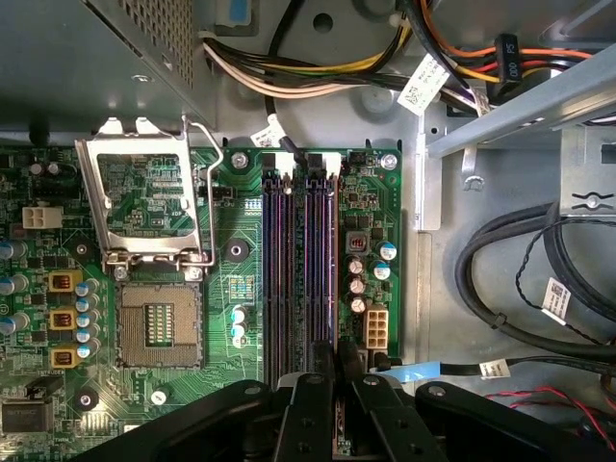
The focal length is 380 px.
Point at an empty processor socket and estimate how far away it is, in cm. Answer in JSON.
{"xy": [159, 322], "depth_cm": 18.5}
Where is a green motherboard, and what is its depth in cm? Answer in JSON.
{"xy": [241, 290], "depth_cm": 18.6}
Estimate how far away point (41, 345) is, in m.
0.185
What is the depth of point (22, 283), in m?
0.181
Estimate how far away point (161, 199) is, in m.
0.183
